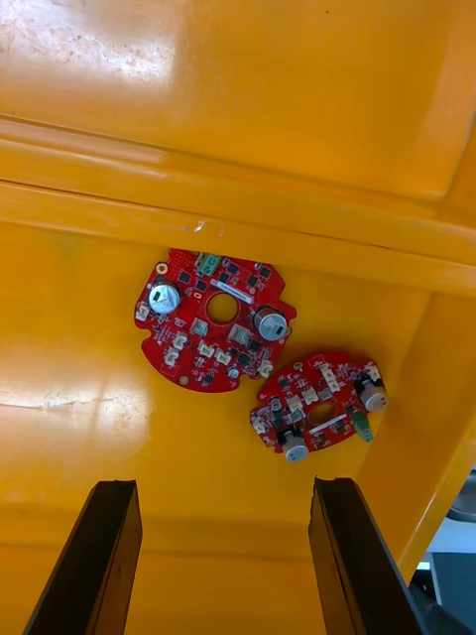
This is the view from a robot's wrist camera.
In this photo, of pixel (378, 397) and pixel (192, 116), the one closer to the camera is pixel (192, 116).
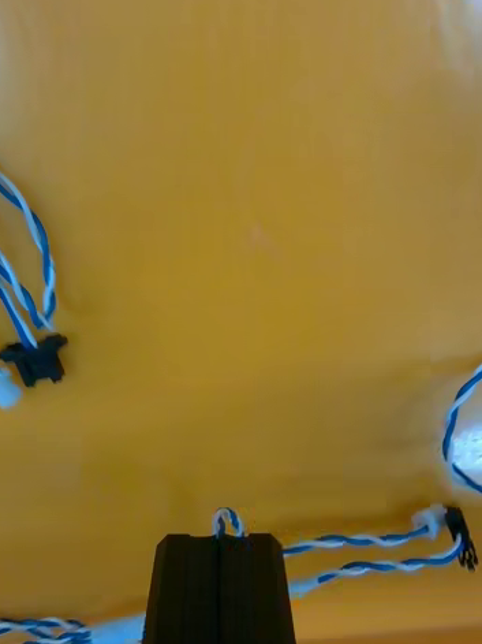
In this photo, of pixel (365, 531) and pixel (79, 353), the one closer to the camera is pixel (79, 353).
